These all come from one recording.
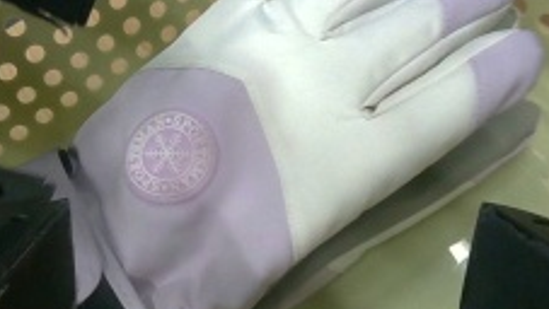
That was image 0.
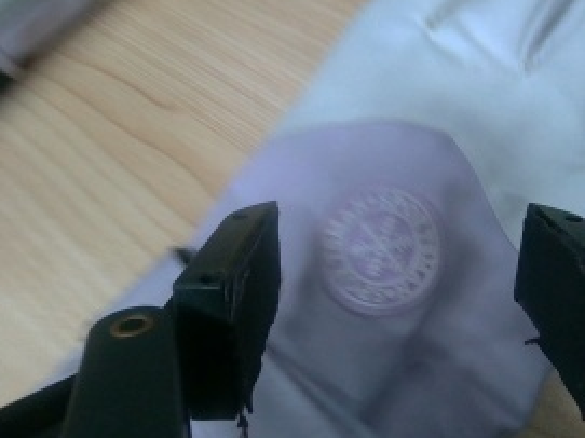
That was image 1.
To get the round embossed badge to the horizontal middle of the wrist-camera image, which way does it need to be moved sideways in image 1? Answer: left
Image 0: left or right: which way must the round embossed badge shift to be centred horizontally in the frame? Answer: right
